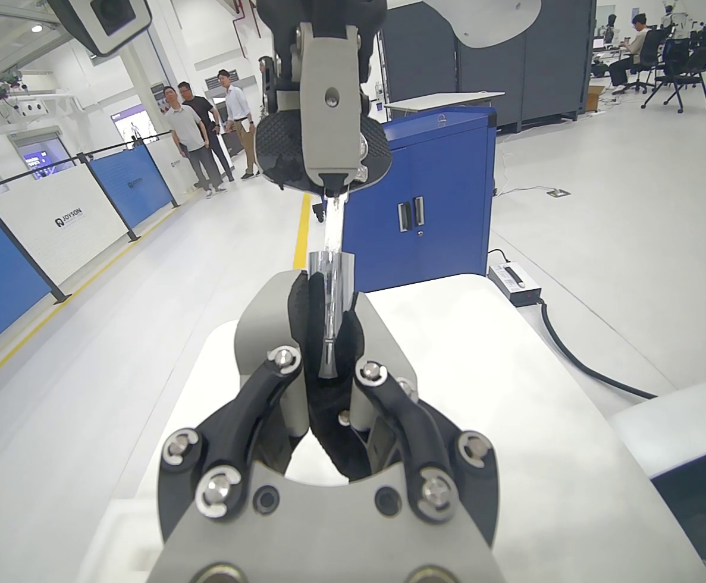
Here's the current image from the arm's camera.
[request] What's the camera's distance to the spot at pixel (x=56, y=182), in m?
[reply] ~2.534 meters
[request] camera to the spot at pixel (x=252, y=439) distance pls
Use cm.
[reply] ~6.9 centimeters
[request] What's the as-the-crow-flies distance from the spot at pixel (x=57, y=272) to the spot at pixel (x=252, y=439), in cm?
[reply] ~374.1 centimeters
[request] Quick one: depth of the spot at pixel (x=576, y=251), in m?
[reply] ~1.617 meters
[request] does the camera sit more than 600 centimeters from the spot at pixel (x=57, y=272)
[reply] no
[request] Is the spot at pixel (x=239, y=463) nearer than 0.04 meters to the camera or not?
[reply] no
